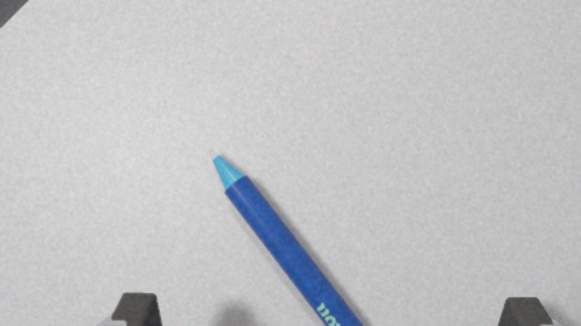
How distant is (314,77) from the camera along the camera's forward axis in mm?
157

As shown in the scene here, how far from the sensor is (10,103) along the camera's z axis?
171 millimetres

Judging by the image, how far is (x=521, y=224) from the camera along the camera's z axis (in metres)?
0.140

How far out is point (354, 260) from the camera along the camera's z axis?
146 millimetres

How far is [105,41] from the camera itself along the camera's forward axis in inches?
6.66

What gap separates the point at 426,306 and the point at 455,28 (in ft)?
0.308

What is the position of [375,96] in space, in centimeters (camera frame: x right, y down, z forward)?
(2.9, -2.2, 15.3)

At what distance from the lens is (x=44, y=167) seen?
166 millimetres

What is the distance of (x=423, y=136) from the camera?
149mm

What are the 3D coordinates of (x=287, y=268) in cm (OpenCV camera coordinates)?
(-0.1, 3.4, 14.0)

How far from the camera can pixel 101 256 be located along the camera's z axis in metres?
0.158
